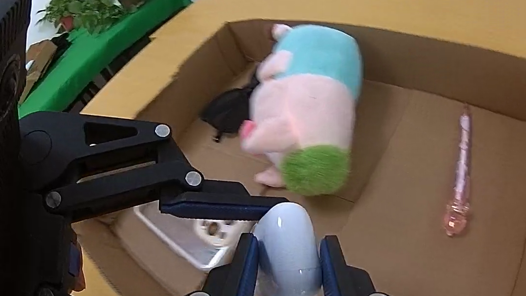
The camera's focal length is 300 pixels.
Point to a pink pen, then give the depth in cm.
(x=462, y=167), 25.7 cm
Would a ruler show the pink-and-teal plush pig as wider than 5 cm?
yes
